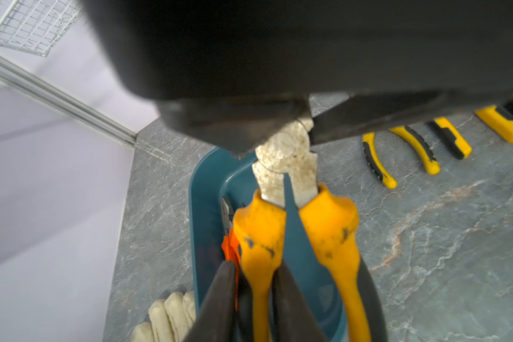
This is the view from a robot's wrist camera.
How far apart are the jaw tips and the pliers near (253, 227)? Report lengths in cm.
2.9 centimetres
